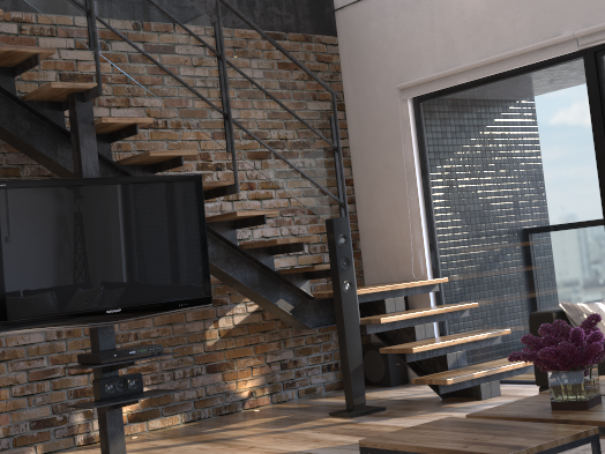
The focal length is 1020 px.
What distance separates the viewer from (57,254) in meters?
5.37

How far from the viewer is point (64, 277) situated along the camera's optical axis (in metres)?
5.39

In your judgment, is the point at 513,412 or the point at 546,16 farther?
the point at 546,16

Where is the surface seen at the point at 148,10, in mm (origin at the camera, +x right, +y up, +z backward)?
(-857, 1208, -5798)

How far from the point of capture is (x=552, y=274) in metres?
6.41

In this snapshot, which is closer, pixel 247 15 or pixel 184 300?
pixel 184 300

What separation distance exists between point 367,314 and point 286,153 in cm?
144

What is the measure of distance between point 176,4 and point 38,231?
1547mm

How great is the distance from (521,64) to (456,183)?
1026 millimetres

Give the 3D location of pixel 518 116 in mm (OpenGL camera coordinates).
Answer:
(1406, 720, -6546)

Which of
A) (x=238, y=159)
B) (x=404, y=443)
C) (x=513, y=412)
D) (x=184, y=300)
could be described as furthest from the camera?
(x=238, y=159)

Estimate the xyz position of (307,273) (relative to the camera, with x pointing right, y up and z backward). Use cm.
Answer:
(4, -30, -681)

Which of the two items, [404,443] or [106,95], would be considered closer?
[404,443]

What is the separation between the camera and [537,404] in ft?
11.6

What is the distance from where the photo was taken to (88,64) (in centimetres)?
662

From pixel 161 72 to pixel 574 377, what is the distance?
330 centimetres

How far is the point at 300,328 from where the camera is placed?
6.87 meters

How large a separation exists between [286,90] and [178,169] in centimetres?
105

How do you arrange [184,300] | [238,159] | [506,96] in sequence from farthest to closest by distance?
[238,159], [506,96], [184,300]

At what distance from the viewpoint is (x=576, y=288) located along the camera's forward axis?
20.6 ft

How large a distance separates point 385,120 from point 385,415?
7.78ft

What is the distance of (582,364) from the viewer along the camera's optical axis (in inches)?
133

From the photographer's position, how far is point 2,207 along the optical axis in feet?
17.1
